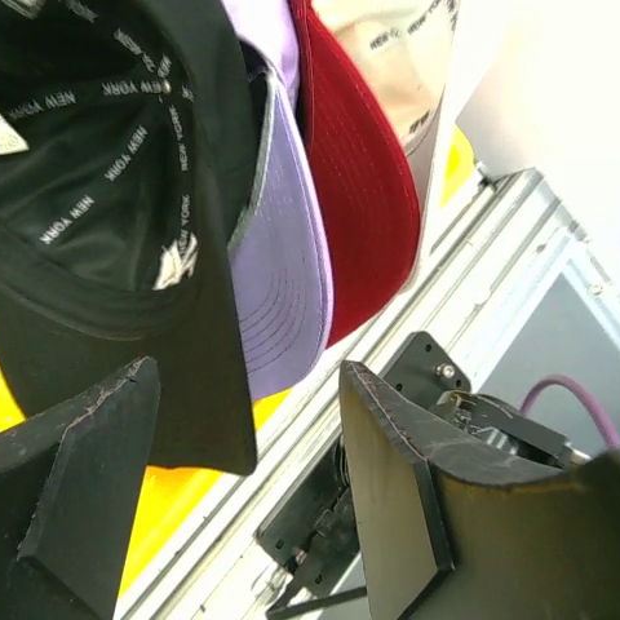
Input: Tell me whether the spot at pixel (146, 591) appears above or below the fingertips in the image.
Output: below
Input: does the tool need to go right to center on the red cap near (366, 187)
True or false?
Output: true
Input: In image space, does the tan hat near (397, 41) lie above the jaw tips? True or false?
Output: true
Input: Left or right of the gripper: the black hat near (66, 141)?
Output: left
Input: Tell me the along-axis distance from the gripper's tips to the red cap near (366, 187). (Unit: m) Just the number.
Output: 0.110
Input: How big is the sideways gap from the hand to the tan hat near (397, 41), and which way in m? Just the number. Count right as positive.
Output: 0.084
